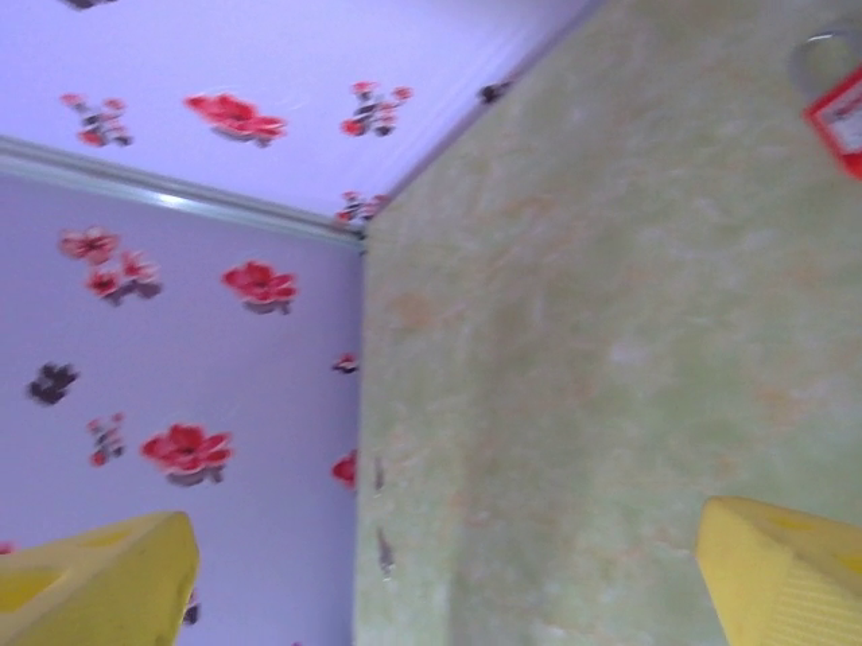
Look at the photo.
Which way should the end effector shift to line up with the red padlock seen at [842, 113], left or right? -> right
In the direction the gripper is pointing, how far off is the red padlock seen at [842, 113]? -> 214 mm
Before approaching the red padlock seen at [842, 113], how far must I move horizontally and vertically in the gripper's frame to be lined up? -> 205 mm to the right, 59 mm up
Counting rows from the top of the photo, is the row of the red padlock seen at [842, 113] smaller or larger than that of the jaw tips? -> smaller
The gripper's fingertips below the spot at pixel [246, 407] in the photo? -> yes
